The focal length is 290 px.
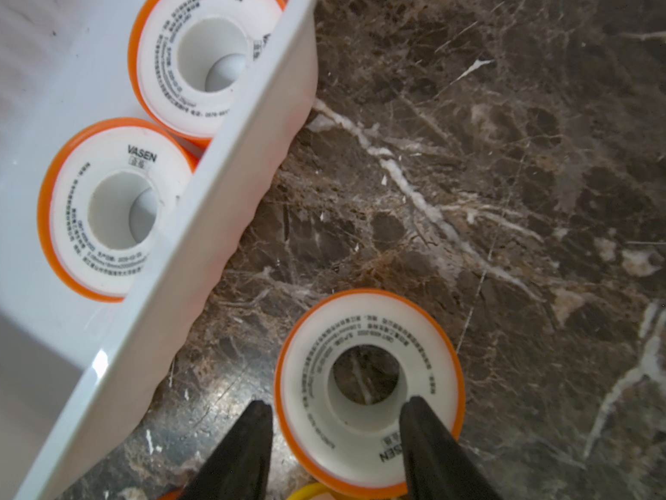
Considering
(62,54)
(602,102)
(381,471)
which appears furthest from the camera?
(62,54)

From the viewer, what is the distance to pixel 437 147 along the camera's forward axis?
13.7cm

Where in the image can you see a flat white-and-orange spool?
(371, 336)

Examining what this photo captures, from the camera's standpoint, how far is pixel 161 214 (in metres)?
0.121

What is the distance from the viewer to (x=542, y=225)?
0.131 meters

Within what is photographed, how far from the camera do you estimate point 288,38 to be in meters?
0.078

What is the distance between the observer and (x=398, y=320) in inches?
4.42

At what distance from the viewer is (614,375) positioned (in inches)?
4.90

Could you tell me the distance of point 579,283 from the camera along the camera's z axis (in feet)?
0.420

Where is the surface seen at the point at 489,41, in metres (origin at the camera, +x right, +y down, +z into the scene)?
(0.076, -0.094, 0.138)

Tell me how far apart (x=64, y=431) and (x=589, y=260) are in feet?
0.643

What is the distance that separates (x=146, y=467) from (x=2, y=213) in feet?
0.472

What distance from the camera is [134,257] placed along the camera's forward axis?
120 millimetres

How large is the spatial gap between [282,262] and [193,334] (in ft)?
0.183

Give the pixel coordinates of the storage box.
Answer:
[210,243]

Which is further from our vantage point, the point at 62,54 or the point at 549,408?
the point at 62,54

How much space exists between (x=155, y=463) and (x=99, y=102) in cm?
17.3

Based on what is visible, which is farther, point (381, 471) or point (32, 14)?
point (32, 14)

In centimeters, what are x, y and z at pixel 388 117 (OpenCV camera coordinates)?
(2.7, -6.1, 14.0)
